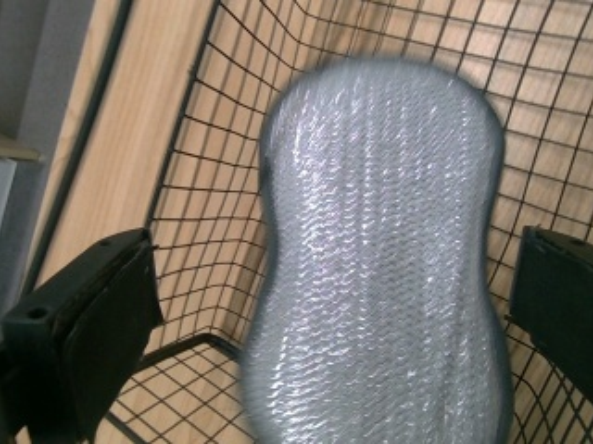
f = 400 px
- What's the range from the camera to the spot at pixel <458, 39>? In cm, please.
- 18.1 cm from the camera.
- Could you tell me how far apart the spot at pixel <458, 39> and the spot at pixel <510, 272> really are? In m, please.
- Somewhere around 0.105 m.
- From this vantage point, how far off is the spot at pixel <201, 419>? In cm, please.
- The depth is 23.7 cm.
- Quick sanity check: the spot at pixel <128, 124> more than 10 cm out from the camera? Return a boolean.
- True
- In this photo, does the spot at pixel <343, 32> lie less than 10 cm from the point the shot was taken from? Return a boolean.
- False
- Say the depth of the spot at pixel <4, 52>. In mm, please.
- I'd say 1200 mm.
